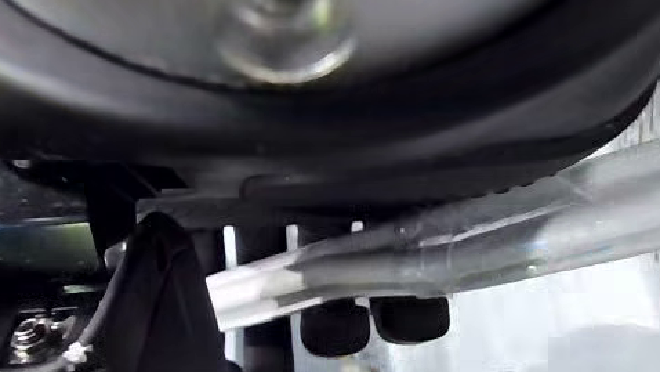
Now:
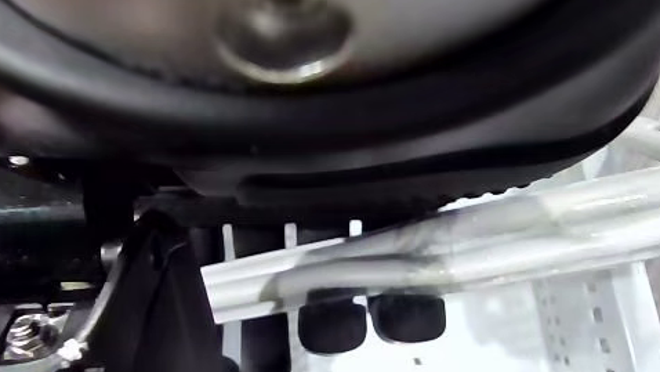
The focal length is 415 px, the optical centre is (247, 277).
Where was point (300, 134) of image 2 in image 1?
on the gripper
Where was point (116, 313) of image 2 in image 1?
on the gripper
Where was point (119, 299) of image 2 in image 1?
on the gripper
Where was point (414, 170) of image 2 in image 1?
on the gripper
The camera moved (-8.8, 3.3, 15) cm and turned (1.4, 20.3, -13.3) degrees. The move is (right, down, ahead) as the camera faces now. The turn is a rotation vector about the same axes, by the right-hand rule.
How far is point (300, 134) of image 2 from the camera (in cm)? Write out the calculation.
In image 1: it moves with the camera, so can't triangulate
Depth ≈ 5.0 cm
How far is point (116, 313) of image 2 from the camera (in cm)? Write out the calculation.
In image 1: it moves with the camera, so can't triangulate
Depth ≈ 5.1 cm
